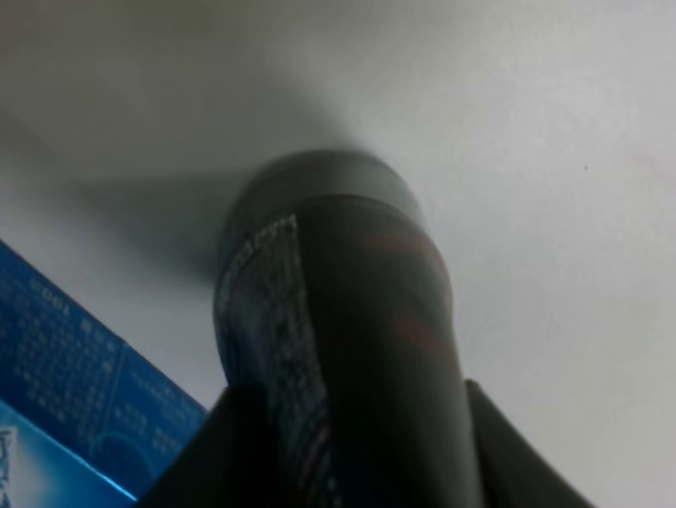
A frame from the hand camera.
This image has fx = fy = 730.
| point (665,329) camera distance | 18.9 centimetres |
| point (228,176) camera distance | 16.0 centimetres |
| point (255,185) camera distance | 16.1 centimetres |
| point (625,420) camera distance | 20.4 centimetres |
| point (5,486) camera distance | 14.3 centimetres |
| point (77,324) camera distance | 16.6 centimetres |
